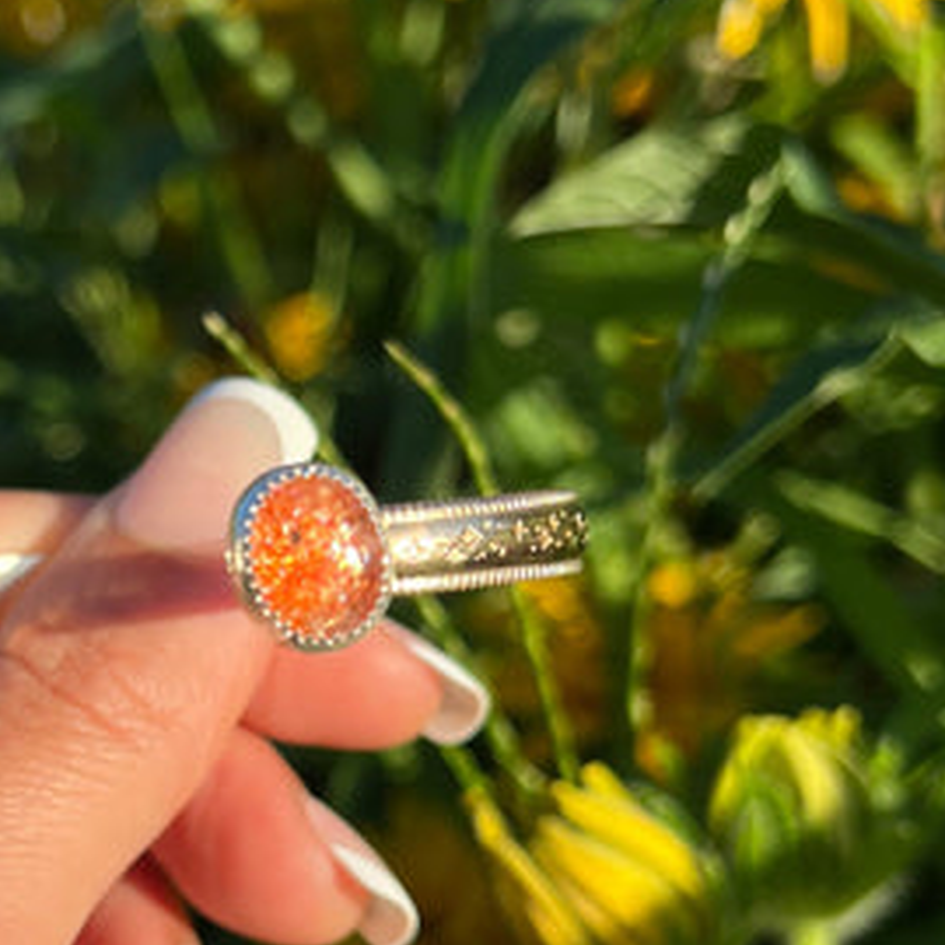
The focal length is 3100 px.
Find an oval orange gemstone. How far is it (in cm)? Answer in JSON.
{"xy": [313, 554], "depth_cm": 23.2}
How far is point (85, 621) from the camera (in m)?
0.244
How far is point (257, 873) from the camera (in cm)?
27.4
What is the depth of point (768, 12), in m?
0.304
